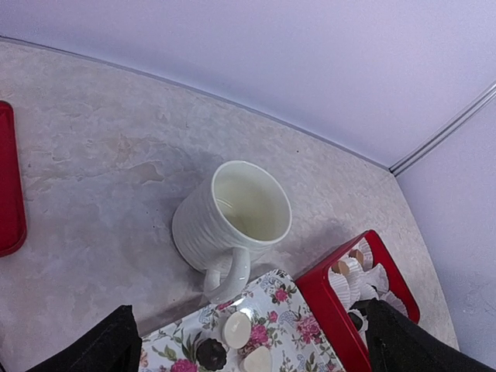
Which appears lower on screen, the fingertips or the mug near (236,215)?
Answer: the fingertips
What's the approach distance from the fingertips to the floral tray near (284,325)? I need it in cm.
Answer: 12.4 centimeters
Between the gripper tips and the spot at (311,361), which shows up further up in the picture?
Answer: the gripper tips
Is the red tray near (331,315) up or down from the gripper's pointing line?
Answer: down
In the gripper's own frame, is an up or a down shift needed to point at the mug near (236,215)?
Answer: down
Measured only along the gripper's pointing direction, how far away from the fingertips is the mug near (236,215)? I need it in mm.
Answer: 203 millimeters
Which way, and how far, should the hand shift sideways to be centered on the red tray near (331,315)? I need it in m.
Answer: right 0.094 meters
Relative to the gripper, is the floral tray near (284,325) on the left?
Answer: nope
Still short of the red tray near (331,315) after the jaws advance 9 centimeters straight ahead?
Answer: yep
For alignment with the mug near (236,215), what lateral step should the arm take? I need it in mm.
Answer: left 14 millimeters
